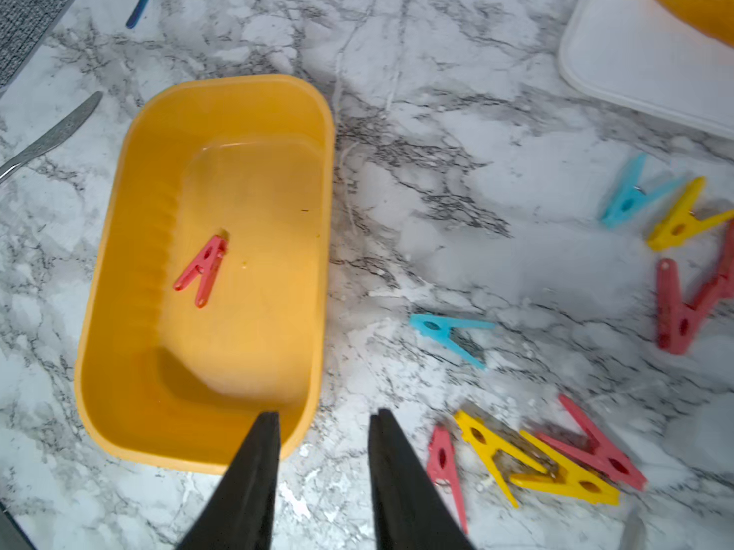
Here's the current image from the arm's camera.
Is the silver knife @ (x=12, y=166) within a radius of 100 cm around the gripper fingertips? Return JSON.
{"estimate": true}
